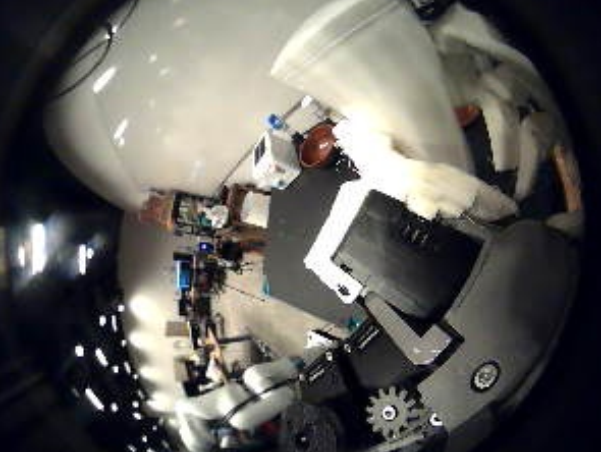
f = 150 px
Can you tell me which is farther away, the spot at [227, 172] or the spot at [282, 149]?
the spot at [227, 172]
Can you tell me which is farther away, the spot at [322, 190] or the spot at [170, 255]?
the spot at [170, 255]
Can you tell me which is farther away, the spot at [227, 277] or the spot at [302, 265]?
the spot at [227, 277]
